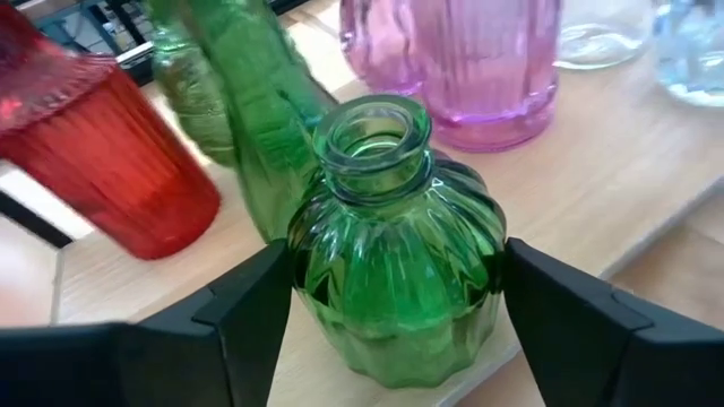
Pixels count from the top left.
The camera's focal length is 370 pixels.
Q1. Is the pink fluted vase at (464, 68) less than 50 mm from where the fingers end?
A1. nope

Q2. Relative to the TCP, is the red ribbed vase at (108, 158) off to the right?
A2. nope

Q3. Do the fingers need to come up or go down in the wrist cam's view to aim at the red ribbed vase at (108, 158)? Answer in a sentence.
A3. In my own camera frame, to point at the red ribbed vase at (108, 158) I have to go up.

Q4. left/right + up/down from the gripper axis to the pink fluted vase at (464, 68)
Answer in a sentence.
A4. Aligning the claw with the pink fluted vase at (464, 68) in gripper coordinates takes 34 mm right and 54 mm up.

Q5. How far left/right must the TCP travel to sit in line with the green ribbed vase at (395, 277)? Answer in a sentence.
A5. Measured sideways from the fingers, the position of the green ribbed vase at (395, 277) is 2 mm left.

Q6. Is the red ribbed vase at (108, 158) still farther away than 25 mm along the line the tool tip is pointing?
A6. yep

